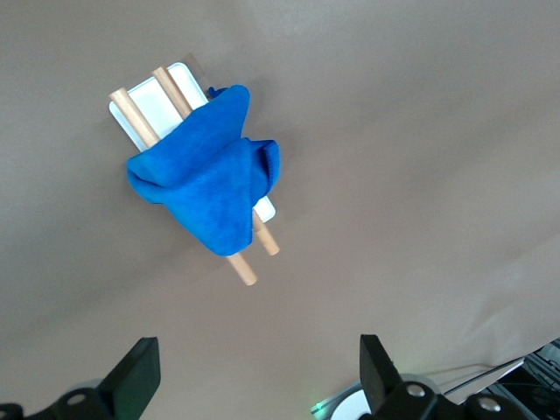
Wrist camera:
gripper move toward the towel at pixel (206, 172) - left: 6.3 cm, up: 8.7 cm and forward: 17.2 cm
